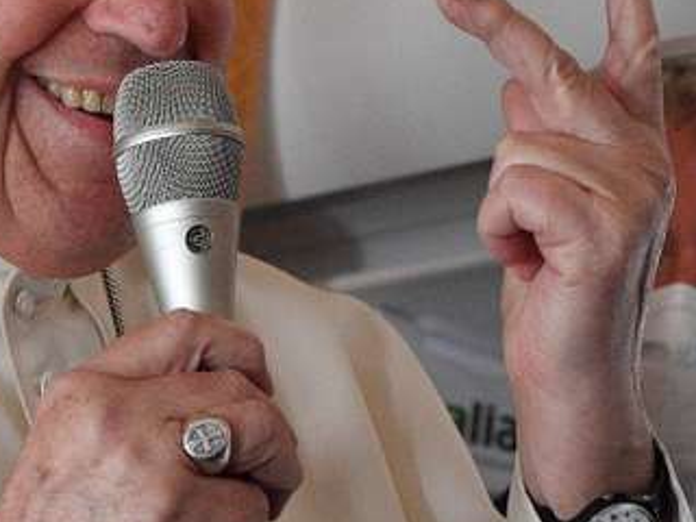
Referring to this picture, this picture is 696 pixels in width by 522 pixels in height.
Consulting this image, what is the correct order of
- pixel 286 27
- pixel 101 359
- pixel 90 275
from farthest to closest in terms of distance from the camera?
pixel 286 27, pixel 90 275, pixel 101 359

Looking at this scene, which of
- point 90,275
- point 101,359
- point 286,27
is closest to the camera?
point 101,359

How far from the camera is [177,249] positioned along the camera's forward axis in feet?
6.00

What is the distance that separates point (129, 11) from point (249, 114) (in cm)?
228

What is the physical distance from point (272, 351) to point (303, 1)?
1948 millimetres

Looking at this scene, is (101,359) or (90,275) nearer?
(101,359)

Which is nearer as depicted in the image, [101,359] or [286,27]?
[101,359]

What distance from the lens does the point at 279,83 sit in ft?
14.7

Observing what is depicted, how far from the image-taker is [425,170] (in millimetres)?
4464

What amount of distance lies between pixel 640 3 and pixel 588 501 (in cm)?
47

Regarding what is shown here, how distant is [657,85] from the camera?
2.23 m

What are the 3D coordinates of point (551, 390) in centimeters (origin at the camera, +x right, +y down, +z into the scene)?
(18, 12, 216)

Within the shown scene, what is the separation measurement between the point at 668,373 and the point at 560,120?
4.95ft

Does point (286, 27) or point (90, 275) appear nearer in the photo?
point (90, 275)

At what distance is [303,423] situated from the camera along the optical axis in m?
2.53

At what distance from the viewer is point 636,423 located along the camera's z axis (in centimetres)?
218

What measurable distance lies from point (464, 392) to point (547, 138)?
143 inches

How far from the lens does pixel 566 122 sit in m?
2.15

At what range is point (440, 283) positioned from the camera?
4.99m

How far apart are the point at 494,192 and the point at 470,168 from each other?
2.40 metres

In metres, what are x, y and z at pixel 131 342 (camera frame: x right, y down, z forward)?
(-0.17, 0.06, 1.79)

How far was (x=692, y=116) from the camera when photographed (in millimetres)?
3810

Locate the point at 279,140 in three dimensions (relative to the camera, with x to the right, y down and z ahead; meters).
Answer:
(-0.13, -0.23, 4.48)
